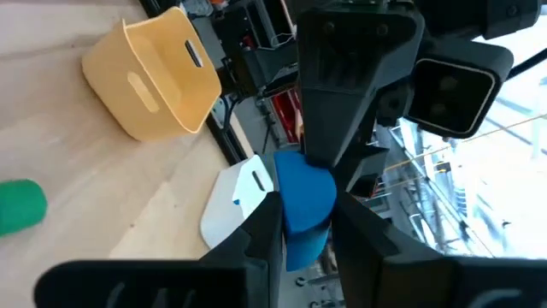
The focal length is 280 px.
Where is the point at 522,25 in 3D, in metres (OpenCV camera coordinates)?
(0.162, -0.085, 0.179)

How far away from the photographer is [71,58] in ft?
0.971

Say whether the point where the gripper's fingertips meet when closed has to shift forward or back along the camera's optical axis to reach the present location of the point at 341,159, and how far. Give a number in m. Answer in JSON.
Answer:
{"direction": "forward", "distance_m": 0.058}

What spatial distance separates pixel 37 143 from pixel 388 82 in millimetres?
279

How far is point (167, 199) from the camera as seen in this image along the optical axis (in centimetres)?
37.7

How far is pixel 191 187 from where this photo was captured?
17.26 inches

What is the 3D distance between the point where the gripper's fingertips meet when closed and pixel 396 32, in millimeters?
88

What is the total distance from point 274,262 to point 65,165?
10.49 inches

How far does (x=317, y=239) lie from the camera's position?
97 mm

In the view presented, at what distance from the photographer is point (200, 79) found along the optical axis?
0.471 m

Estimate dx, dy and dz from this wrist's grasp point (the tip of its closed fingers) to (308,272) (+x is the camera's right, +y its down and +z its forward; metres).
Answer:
(0.451, 1.511, 3.530)

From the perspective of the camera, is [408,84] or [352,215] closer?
[352,215]

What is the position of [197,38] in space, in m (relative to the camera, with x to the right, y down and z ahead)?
(-0.126, -0.193, 0.454)

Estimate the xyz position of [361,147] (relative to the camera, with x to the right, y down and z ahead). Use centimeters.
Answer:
(5.7, -0.6, 17.8)

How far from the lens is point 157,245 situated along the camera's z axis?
1.085 feet

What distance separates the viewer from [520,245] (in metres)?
3.305

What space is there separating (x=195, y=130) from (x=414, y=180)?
4.694m

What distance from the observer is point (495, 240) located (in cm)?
357.0

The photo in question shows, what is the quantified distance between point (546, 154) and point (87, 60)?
13.207 feet

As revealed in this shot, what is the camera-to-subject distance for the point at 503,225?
3469 mm

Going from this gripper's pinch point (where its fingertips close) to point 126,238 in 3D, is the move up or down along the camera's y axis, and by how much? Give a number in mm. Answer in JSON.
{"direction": "down", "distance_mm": 68}

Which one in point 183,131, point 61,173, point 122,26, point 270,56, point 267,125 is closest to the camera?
point 61,173

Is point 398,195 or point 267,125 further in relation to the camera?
point 398,195

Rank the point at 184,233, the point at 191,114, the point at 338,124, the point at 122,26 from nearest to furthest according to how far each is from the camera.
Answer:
1. the point at 338,124
2. the point at 122,26
3. the point at 184,233
4. the point at 191,114

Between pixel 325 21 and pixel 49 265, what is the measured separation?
0.864 feet

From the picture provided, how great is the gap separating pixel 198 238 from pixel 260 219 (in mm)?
368

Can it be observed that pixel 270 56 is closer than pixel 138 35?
No
